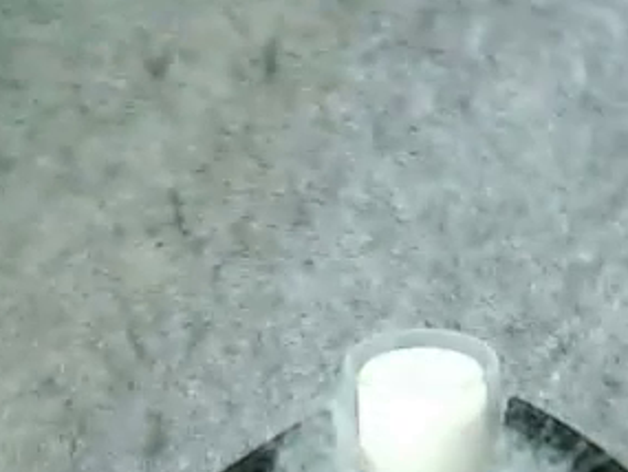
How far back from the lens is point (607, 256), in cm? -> 20.3 cm, roughly.
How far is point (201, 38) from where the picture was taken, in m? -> Maybe 0.234 m.
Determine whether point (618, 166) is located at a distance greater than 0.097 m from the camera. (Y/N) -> Y
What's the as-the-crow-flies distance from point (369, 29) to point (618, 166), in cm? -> About 6.1 cm.
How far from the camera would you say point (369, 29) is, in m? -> 0.219 m, roughly.
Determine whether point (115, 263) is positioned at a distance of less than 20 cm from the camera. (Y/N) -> N
